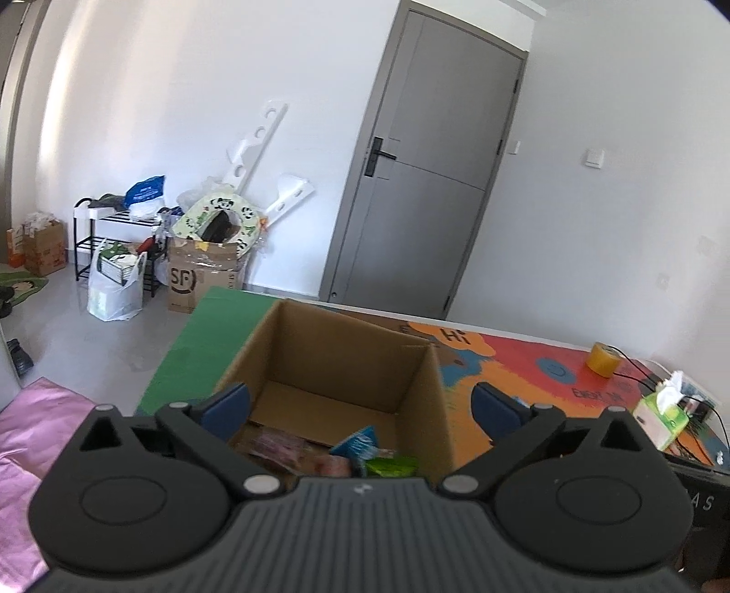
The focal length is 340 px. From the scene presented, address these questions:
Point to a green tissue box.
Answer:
(662, 411)

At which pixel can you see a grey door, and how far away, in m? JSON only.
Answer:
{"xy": [434, 183], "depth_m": 1.905}

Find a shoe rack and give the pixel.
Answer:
(114, 237)

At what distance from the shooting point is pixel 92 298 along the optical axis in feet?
4.487

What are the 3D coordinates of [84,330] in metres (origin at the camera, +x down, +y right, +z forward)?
(0.130, -1.398, 1.283)

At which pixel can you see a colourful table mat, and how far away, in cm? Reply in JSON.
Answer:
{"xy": [516, 370], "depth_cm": 54.2}

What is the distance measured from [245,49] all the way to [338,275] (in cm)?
148.2

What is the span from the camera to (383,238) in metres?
2.015

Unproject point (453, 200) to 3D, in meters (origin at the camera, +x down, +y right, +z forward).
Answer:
(-0.640, 0.554, 1.967)

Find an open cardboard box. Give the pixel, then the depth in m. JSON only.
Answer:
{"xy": [320, 361], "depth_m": 0.337}

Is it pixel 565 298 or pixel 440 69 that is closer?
pixel 565 298

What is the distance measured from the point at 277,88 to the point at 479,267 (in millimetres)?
1570

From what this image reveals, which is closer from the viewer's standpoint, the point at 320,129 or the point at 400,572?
the point at 400,572

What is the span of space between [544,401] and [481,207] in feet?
5.786

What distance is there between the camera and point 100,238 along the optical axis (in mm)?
1658

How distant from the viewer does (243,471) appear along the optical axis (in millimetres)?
63

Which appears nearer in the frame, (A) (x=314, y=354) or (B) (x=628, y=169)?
(A) (x=314, y=354)

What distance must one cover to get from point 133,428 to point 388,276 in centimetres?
207.9

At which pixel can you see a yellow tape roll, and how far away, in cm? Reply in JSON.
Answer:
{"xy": [602, 358], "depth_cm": 61.2}

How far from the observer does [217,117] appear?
154.3 centimetres

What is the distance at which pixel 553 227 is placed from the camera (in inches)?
53.83

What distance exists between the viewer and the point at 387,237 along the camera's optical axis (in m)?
2.018

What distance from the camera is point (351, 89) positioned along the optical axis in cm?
159.6
